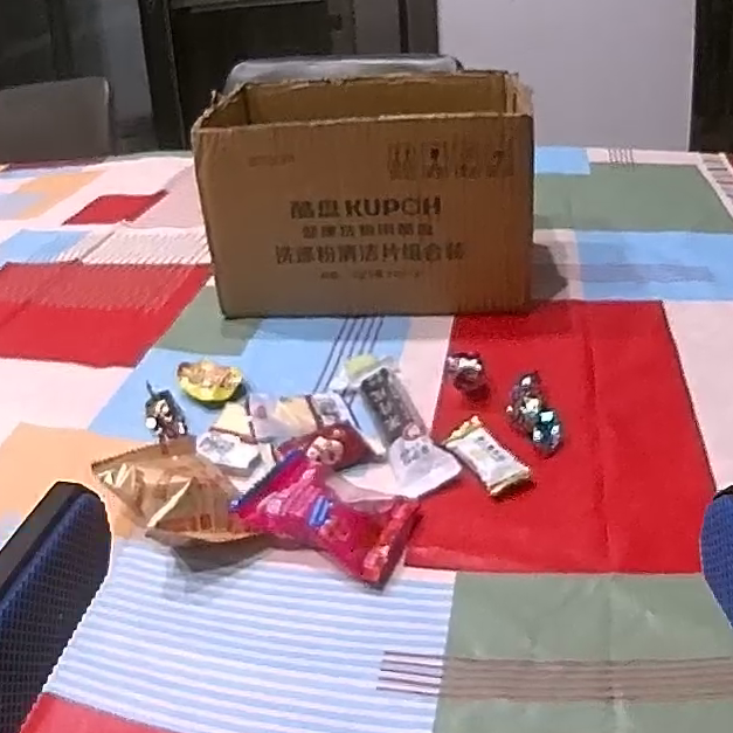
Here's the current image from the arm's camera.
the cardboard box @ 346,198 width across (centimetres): 23
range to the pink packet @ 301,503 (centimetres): 32
